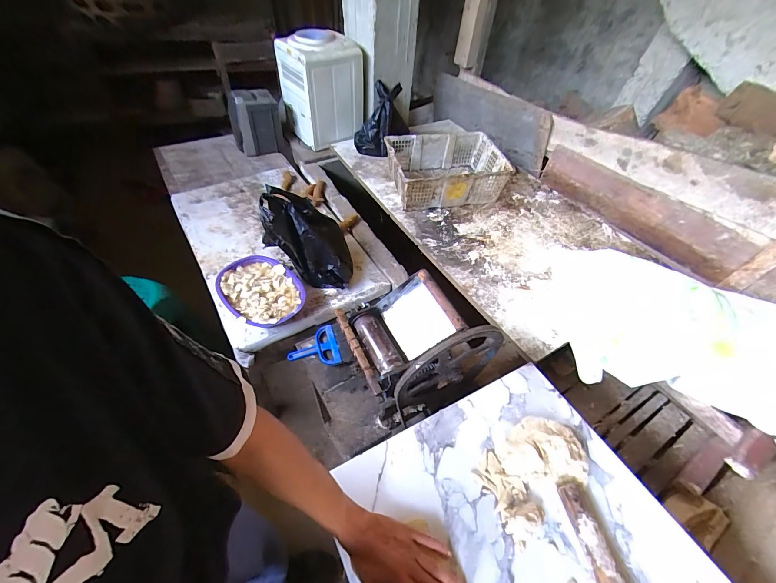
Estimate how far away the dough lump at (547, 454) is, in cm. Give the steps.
Endpoints: (494, 450), (585, 450)
Real size ~ 15.9 cm
Apparent size = 585 - 494 = 91 px
Focal length ~ 340 px
Depth = focal length * real size / apparent size = 340 * 15.9 / 91 = 59.4 cm
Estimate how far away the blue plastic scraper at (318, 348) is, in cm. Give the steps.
Endpoints: (286, 357), (342, 357)
Real size ~ 16.0 cm
Apparent size = 342 - 286 = 56 px
Depth = focal length * real size / apparent size = 340 * 16.0 / 56 = 97.1 cm
